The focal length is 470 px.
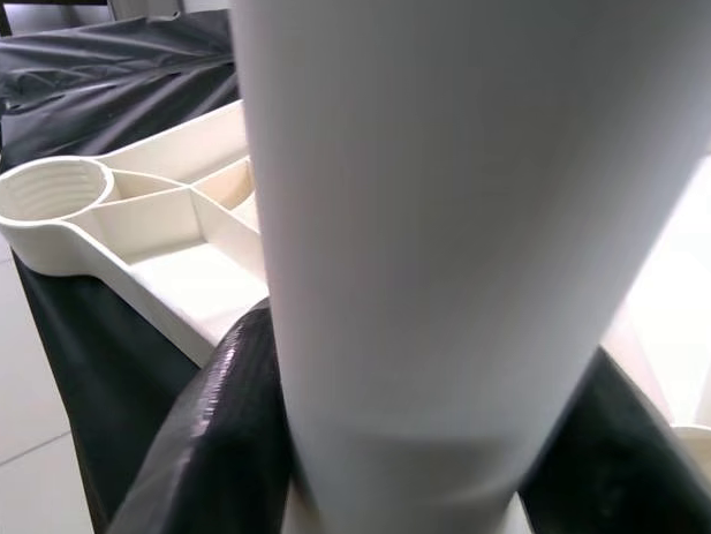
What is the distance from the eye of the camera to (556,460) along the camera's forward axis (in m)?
0.06

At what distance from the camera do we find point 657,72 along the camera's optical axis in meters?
0.04

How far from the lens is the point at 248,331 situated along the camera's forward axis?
0.231 feet

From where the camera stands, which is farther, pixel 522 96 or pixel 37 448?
pixel 37 448

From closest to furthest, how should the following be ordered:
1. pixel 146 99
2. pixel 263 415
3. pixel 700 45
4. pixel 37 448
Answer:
pixel 700 45 < pixel 263 415 < pixel 146 99 < pixel 37 448

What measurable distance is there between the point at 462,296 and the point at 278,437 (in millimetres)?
31

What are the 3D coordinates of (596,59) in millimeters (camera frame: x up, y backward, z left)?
(17, -38, -20)

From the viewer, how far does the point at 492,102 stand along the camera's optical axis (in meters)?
0.04

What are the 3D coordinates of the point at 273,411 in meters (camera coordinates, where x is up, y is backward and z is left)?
(-0.019, -0.060, 0.011)

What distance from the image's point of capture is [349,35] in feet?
0.13

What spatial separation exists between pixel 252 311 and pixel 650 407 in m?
0.06

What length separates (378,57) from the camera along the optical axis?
39 millimetres

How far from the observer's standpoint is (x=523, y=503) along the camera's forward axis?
0.213 ft

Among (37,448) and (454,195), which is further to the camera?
(37,448)

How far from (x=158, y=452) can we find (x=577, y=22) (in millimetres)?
63

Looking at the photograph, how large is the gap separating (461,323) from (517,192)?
0.02 meters

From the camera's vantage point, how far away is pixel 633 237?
0.05 meters

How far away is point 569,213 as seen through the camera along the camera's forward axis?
45 mm

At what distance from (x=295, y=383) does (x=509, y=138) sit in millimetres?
36

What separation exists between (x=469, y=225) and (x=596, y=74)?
0.64 inches

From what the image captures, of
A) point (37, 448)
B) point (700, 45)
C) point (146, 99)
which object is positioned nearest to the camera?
point (700, 45)

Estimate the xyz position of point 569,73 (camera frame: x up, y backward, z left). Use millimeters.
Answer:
(16, -38, -18)
